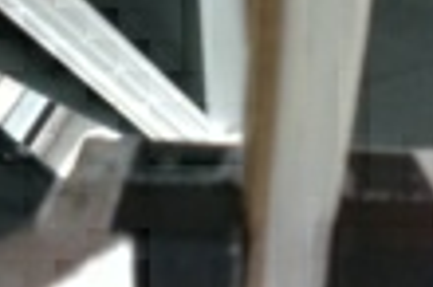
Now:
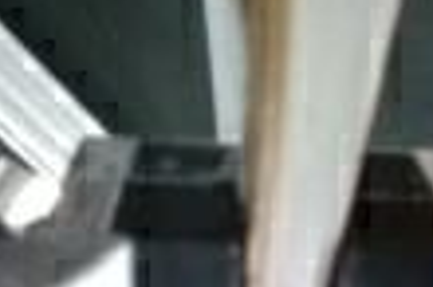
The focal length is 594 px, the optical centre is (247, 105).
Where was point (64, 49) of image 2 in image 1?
[93, 1]
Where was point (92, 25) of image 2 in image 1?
out of view
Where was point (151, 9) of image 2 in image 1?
out of view
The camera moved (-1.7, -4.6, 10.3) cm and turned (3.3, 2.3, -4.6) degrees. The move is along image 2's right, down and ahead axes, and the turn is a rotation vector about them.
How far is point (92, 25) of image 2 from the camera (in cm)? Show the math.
Same point in image 1: out of view, so can't triangulate
Depth ≈ 64.3 cm
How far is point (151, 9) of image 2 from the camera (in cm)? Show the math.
Same point in image 1: out of view, so can't triangulate
Depth ≈ 60.6 cm
